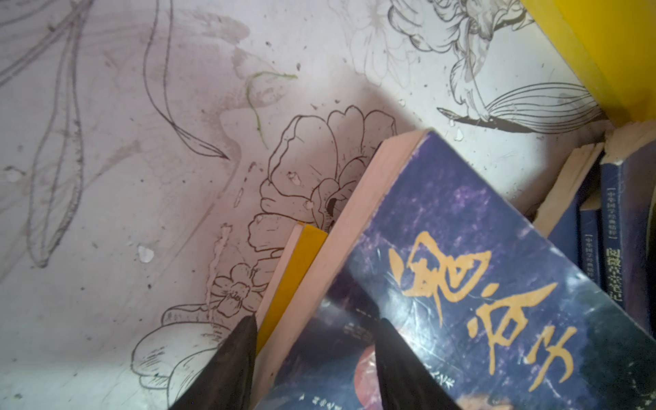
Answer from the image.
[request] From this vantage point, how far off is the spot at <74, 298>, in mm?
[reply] 84 millimetres.
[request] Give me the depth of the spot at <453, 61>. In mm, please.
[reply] 134 millimetres.
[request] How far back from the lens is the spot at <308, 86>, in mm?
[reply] 105 millimetres.
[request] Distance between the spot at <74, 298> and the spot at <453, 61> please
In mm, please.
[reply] 207 millimetres.
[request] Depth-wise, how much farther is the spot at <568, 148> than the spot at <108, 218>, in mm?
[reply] 105 millimetres.
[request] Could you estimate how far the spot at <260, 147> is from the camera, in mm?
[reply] 101 millimetres.
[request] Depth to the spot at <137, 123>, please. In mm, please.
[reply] 84 millimetres.
